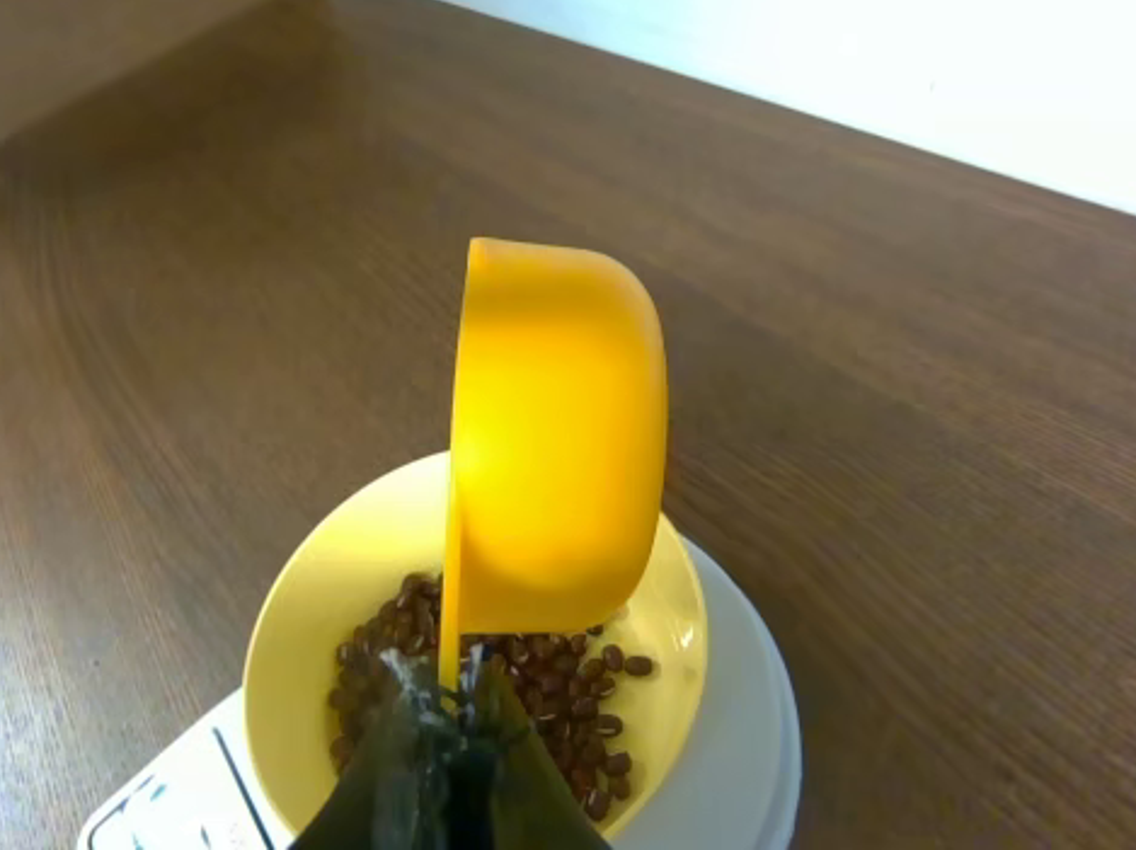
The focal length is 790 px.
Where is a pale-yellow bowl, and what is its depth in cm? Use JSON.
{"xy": [376, 543], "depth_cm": 24.2}
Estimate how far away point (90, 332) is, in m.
0.496
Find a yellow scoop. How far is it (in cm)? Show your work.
Location: (558, 374)
Opposite edges: (452, 462), (662, 473)
Apparent size = √((662 - 452)² + (473 - 462)²) = 210 px
Physical size ≈ 2.8 cm
Distance from the camera = focal length × physical size / apparent size = 790 × 2.8 / 210 = 10.5 cm
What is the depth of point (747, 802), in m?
0.198
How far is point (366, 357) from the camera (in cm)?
41.0
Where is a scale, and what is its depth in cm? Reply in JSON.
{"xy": [192, 805], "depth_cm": 25.4}
